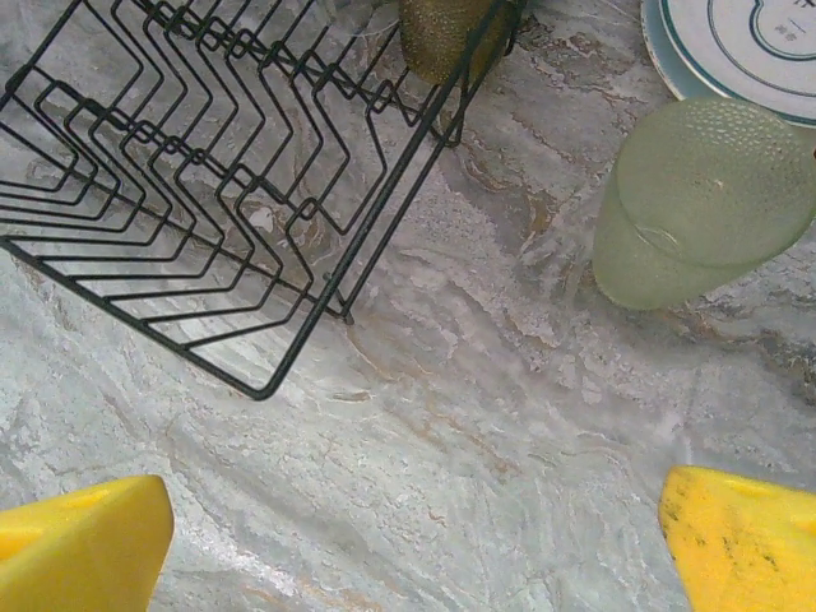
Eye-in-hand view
Query: Which direction, left or right, do you sweep the cup to get it closer to the gripper, as the camera sees it?
Result: left
Query: Hooking the cup and towing it rightward across the picture would take it which way, toward the centre or away from the centre?
Result: away from the centre
